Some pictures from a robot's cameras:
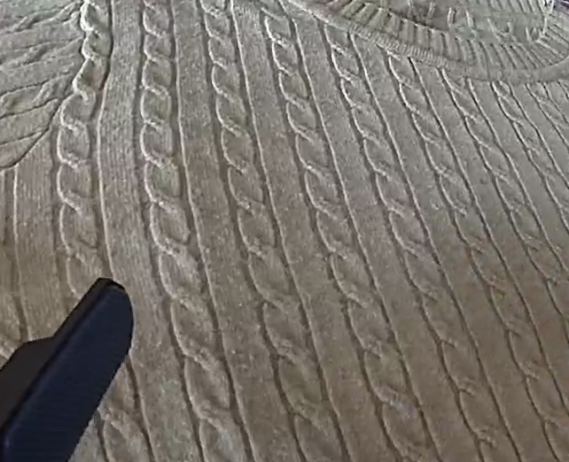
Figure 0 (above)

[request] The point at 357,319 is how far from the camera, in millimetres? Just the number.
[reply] 172
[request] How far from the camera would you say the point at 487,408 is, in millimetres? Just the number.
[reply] 162
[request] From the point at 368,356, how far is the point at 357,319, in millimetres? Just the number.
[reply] 13
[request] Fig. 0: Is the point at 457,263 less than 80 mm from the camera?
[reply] No.
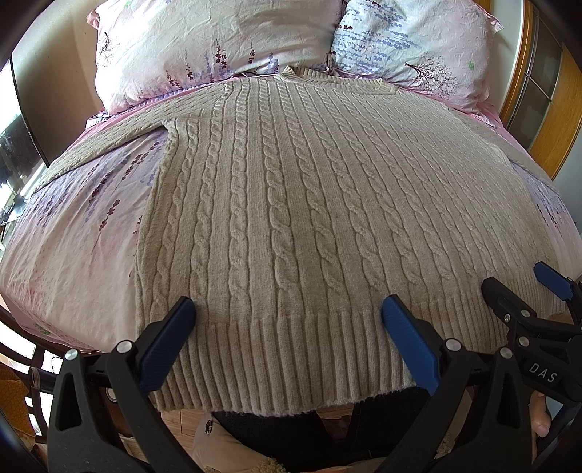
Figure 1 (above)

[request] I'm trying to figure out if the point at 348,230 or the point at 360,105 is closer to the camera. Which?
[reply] point at 348,230
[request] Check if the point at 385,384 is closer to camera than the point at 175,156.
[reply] Yes.
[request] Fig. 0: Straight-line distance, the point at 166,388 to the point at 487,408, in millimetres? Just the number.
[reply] 99
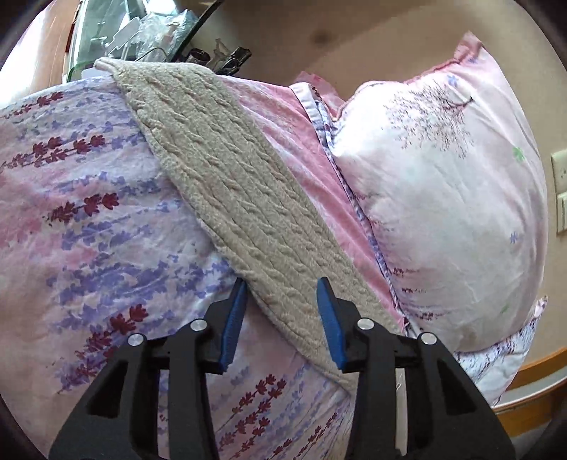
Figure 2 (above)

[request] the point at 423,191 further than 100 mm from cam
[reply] Yes.
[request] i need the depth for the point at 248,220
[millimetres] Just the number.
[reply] 133
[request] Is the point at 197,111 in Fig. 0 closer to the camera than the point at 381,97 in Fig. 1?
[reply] Yes.
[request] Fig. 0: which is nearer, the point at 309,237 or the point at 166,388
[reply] point at 166,388
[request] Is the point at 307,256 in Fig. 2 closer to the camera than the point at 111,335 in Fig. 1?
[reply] No.
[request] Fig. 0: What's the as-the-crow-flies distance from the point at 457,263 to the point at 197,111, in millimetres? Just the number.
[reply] 112
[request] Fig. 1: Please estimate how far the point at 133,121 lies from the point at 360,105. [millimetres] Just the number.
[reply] 354
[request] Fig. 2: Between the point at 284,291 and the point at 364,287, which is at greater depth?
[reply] point at 364,287
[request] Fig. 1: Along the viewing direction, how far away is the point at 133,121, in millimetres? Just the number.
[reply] 265
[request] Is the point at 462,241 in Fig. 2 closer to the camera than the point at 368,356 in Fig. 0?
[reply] No.
